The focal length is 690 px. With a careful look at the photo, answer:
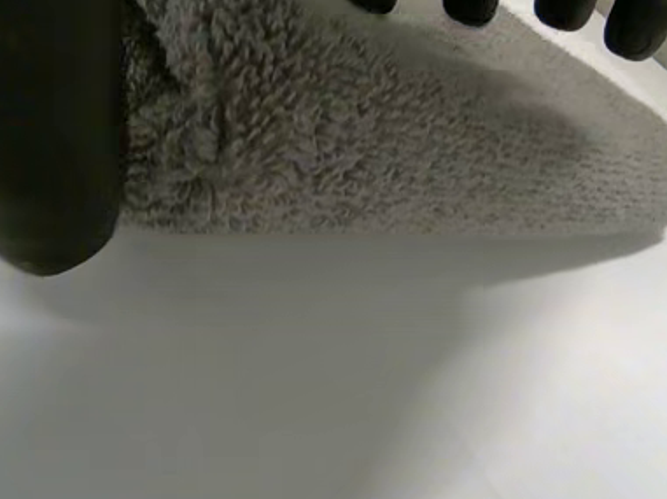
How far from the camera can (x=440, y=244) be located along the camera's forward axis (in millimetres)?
318

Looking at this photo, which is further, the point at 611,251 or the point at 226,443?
the point at 611,251

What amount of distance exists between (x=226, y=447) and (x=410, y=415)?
0.069m

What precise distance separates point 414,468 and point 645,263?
0.197 m

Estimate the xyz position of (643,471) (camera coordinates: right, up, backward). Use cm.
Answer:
(12.4, -8.9, -27.6)

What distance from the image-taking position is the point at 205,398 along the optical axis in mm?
232

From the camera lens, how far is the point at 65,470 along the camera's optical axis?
0.204m

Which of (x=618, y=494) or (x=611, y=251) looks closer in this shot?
(x=618, y=494)

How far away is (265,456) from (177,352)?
0.150ft

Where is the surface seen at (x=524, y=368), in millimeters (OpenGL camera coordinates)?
(79, -49, -287)

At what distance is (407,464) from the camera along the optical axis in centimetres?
24.1

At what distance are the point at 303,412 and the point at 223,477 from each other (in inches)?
1.42

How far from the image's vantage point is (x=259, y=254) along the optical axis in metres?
0.278

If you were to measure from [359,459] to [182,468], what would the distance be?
0.192ft

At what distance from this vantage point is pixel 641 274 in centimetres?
35.6

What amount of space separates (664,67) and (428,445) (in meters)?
0.494

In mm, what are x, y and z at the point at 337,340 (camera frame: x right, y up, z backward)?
(2, -34, -265)

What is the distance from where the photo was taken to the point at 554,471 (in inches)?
10.22

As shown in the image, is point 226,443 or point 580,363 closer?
point 226,443

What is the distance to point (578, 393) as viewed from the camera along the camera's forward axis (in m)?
0.289

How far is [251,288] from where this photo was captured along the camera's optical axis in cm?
26.6
